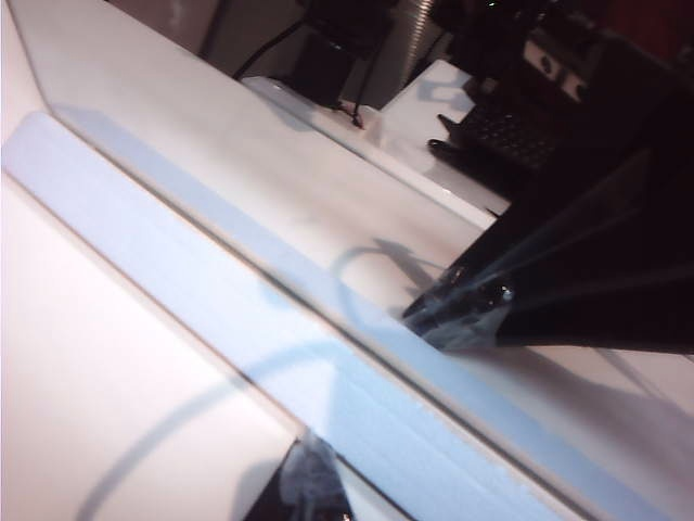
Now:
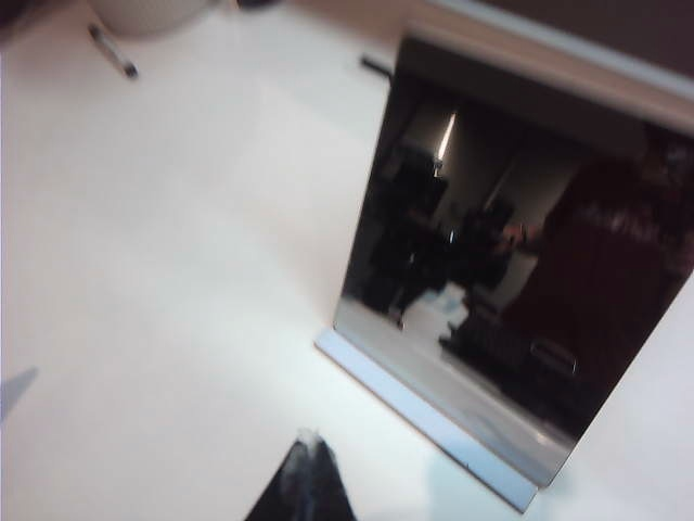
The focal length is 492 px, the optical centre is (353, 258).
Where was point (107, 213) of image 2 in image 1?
out of view
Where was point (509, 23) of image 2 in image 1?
out of view
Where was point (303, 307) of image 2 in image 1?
out of view
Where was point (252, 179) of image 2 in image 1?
out of view
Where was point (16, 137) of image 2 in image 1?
out of view
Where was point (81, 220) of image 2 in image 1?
out of view
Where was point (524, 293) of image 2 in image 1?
out of view
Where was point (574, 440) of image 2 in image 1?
out of view
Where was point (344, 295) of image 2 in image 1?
out of view
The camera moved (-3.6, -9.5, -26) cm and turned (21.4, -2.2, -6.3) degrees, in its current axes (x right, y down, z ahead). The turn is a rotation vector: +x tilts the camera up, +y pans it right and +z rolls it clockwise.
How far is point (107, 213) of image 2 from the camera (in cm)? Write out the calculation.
In image 1: out of view, so can't triangulate
Depth ≈ 53.5 cm
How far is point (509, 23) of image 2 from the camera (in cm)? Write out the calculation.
In image 1: out of view, so can't triangulate
Depth ≈ 55.5 cm
